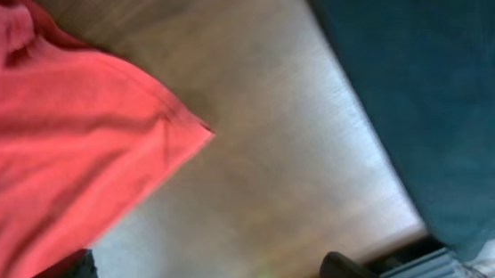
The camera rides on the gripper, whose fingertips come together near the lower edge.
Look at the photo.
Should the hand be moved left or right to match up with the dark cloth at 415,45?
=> right
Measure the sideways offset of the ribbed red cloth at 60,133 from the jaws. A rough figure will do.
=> 4in to the left
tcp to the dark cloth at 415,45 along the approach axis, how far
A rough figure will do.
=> roughly 5in
